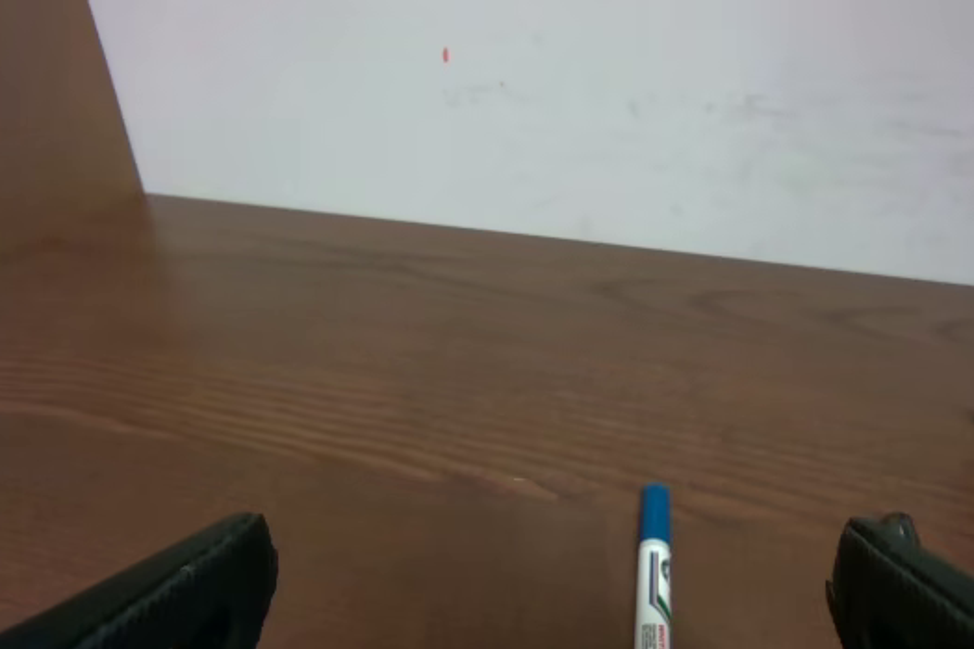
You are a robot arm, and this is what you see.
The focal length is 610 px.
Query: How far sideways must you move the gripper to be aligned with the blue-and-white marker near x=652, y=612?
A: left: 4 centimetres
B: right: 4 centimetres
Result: B
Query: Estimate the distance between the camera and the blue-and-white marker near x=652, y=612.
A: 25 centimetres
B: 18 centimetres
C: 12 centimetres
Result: A
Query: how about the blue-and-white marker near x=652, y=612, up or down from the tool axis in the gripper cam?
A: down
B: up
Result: A
